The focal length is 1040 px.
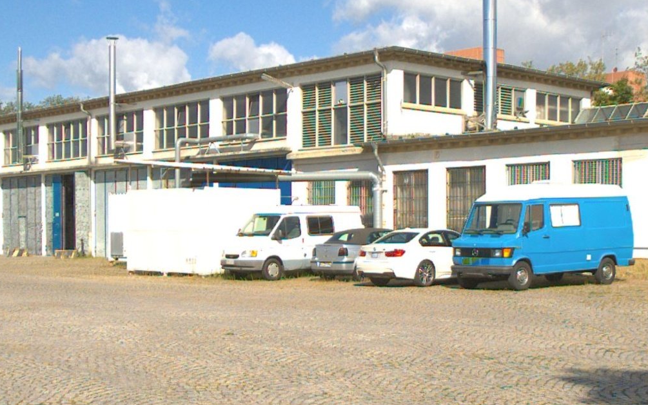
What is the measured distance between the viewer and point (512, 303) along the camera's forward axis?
65.8 feet

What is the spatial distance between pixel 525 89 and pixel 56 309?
27.0 metres

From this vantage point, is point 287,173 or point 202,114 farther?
point 202,114

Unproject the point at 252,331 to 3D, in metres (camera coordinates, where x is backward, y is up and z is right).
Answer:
(-14.83, -1.76, -1.03)

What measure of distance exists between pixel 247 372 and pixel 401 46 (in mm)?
26029

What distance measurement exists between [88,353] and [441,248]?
15.6 m

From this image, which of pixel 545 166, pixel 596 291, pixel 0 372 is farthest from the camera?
pixel 545 166

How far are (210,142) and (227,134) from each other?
997 millimetres

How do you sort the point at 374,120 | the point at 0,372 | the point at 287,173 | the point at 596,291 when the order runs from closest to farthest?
1. the point at 0,372
2. the point at 596,291
3. the point at 287,173
4. the point at 374,120

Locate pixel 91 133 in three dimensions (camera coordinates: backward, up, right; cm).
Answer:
(-5129, 324, -1142)

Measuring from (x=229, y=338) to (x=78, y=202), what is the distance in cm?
3867

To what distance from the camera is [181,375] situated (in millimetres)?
10648

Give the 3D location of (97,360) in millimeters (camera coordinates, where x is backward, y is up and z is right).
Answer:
(-11648, -1691, -2560)

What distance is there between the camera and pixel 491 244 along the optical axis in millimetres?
24397

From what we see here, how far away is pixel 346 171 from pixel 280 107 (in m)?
4.71

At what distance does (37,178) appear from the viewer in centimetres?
5570

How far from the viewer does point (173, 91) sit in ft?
150

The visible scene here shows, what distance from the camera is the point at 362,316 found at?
1697 cm

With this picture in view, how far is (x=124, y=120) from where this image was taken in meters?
49.3

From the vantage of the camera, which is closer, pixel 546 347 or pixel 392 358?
pixel 392 358

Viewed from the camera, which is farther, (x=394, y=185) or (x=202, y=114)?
(x=202, y=114)

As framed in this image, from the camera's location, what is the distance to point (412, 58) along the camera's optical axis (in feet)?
121

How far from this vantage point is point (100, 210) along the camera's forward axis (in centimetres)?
5102
